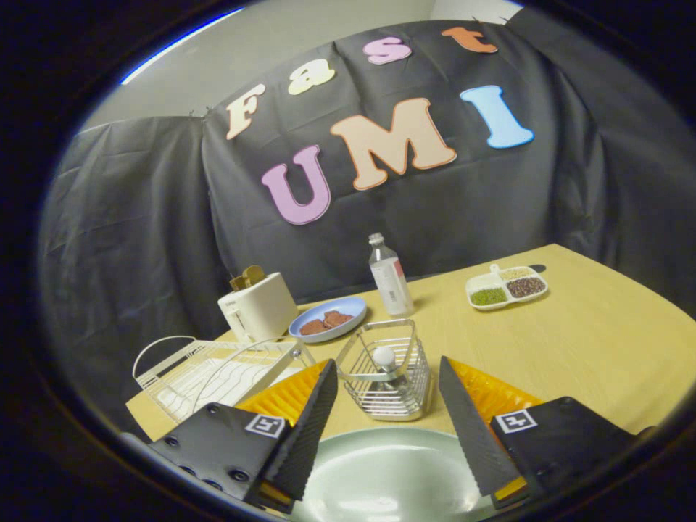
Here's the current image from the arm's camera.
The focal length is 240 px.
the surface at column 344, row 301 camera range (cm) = 64.3
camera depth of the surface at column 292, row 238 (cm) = 95.0
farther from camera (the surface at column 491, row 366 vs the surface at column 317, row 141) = surface at column 317, row 141
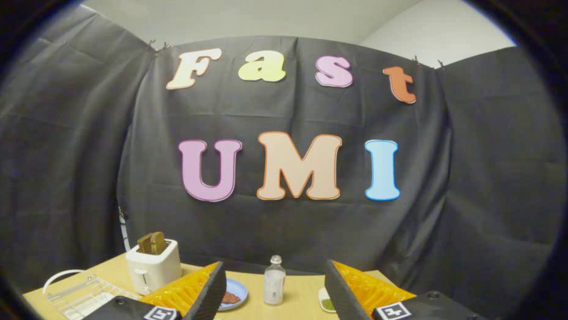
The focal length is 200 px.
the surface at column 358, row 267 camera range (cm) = 74.9
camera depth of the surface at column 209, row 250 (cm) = 79.5
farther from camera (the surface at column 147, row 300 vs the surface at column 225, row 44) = surface at column 225, row 44
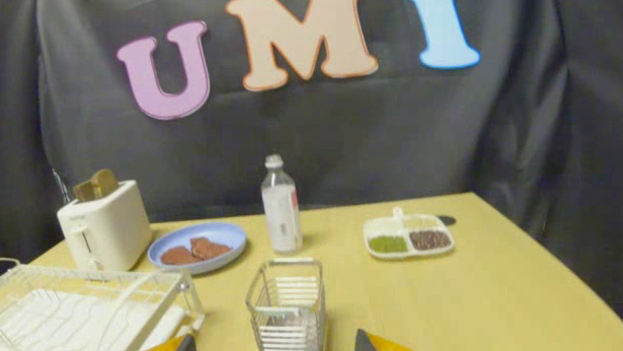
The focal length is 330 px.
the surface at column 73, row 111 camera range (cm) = 90.6
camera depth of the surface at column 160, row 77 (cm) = 87.2
